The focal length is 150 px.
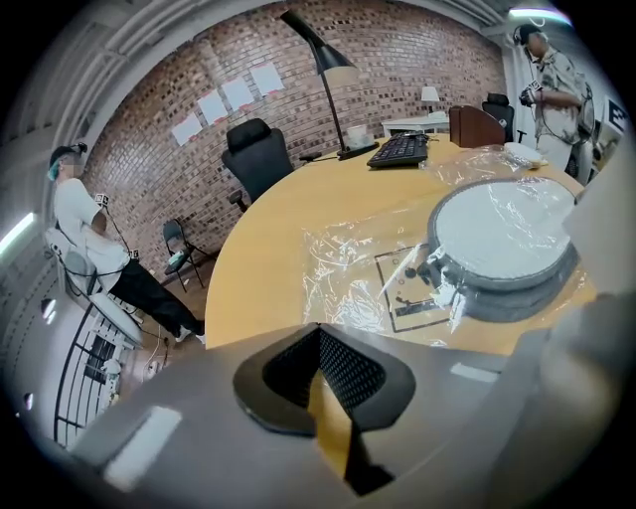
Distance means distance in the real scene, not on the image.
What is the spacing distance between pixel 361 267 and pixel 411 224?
0.081 meters

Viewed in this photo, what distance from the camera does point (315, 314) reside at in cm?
12.9

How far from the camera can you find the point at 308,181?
1.285ft

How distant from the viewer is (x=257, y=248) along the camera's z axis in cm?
23.3

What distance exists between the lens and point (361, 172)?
1.030 feet

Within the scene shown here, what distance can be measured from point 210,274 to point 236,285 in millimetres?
1950

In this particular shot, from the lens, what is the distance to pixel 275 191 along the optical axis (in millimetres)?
436

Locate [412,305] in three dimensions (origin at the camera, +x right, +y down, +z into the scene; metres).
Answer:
(0.076, 0.043, 0.103)

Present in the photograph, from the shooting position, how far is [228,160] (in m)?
0.946

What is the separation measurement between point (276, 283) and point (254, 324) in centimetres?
5.0

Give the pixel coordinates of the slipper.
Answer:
(501, 234)

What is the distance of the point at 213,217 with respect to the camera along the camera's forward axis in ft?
5.116

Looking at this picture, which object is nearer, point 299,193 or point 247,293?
point 247,293

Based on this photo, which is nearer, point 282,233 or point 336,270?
point 336,270

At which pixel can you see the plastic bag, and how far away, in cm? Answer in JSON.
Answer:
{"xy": [348, 267], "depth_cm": 14.2}

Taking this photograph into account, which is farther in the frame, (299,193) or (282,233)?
(299,193)

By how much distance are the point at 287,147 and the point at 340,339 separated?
65.37 inches

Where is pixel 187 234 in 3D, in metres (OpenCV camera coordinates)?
(-1.686, -0.237, 1.588)

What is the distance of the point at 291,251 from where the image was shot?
0.196 metres
